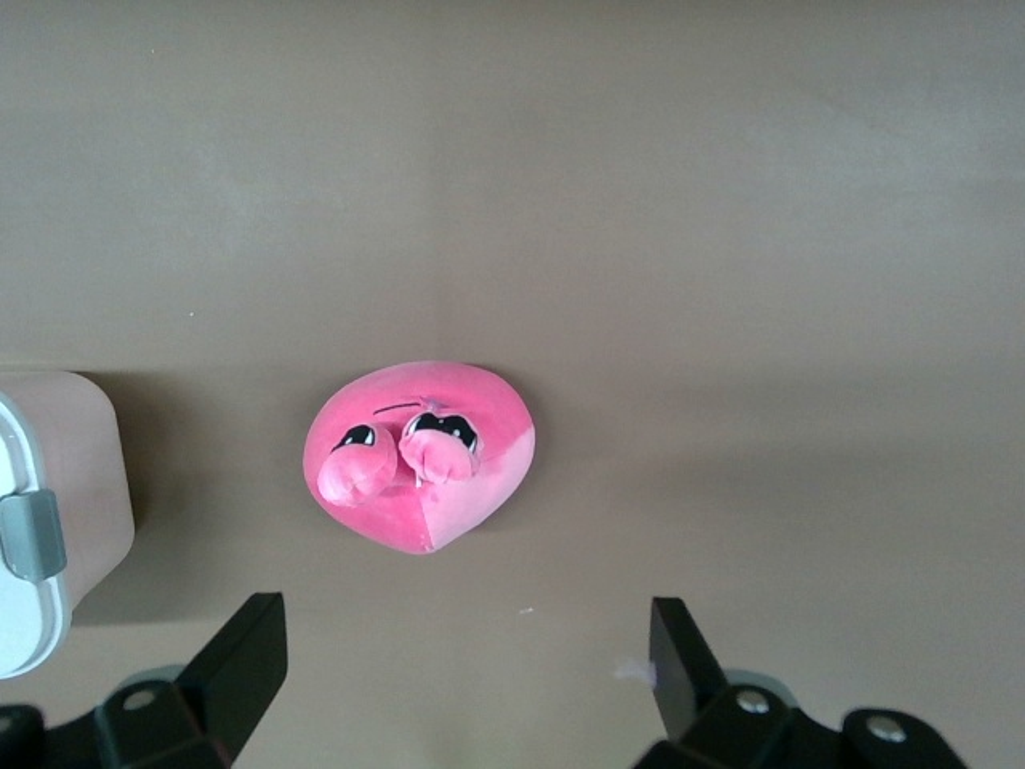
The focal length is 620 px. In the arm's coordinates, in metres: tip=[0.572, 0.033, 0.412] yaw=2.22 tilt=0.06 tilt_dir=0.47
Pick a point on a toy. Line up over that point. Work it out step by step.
Toy: pixel (418, 449)
Where the gripper would land: (503, 385)
Offset right in the image ≈ -0.052 m
Offset up in the image ≈ -0.021 m
Image right, in the arm's axes = (cos(yaw), sin(yaw)) = (cos(2.22), sin(2.22)) = (-0.605, 0.797)
Image up, in the arm's axes = (-sin(yaw), cos(yaw)) = (-0.797, -0.605)
Move = offset right × image right + offset up × image up = -0.052 × (-0.605, 0.797) + (-0.021) × (-0.797, -0.605) = (0.048, -0.029) m
Target = tip + move = (0.572, 0.033) + (0.048, -0.029) = (0.620, 0.004) m
Length of the move = √(0.048² + (-0.029)²) = 0.056 m
Lined up before moving (within 0.02 m)? 0.056 ≥ 0.02, so no
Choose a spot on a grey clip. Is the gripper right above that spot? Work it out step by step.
Grey clip: pixel (34, 553)
Where the gripper would land: (503, 385)
Offset right in the image ≈ -0.328 m
Offset up in the image ≈ -0.096 m
Image right, in the arm's axes = (cos(yaw), sin(yaw)) = (cos(2.22), sin(2.22)) = (-0.605, 0.797)
Image up, in the arm's axes = (-sin(yaw), cos(yaw)) = (-0.797, -0.605)
Move = offset right × image right + offset up × image up = -0.328 × (-0.605, 0.797) + (-0.096) × (-0.797, -0.605) = (0.275, -0.203) m
Target = tip + move = (0.572, 0.033) + (0.275, -0.203) = (0.847, -0.170) m
Length of the move = √(0.275² + (-0.203)²) = 0.342 m
Lined up (within 0.02 m)? 0.342 ≥ 0.02, so no
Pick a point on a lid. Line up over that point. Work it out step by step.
Lid: pixel (34, 596)
Where the gripper would land: (503, 385)
Offset right in the image ≈ -0.340 m
Offset up in the image ≈ -0.134 m
Image right, in the arm's axes = (cos(yaw), sin(yaw)) = (cos(2.22), sin(2.22)) = (-0.605, 0.797)
Image up, in the arm's axes = (-sin(yaw), cos(yaw)) = (-0.797, -0.605)
Move = offset right × image right + offset up × image up = -0.340 × (-0.605, 0.797) + (-0.134) × (-0.797, -0.605) = (0.312, -0.190) m
Target = tip + move = (0.572, 0.033) + (0.312, -0.190) = (0.884, -0.157) m
Length of the move = √(0.312² + (-0.190)²) = 0.365 m
Lined up before moving (within 0.02 m)? 0.365 ≥ 0.02, so no
